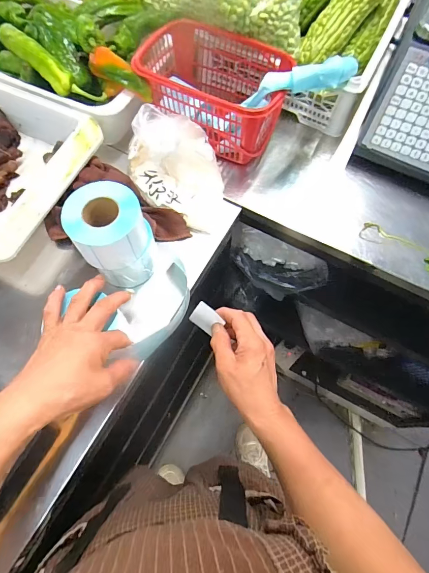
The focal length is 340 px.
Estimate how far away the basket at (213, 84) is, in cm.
53.4
